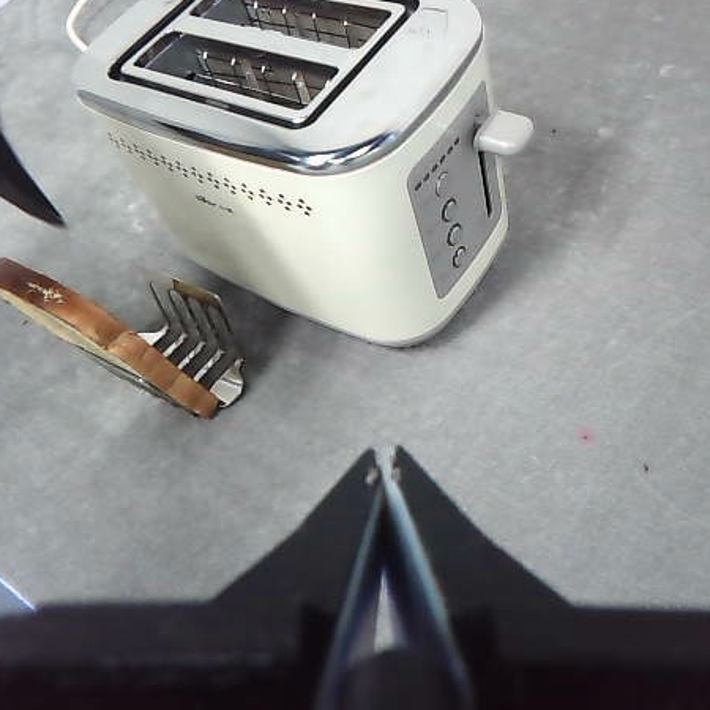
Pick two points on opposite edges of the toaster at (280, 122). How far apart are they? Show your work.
Actual size ≈ 27.8 cm
Opposite edges: (82, 56), (503, 196)
Size in the image = √((503 - 82)² + (196 - 56)²) = 444 px
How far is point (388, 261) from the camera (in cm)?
40.2
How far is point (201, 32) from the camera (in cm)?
43.0
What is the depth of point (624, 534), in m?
0.39
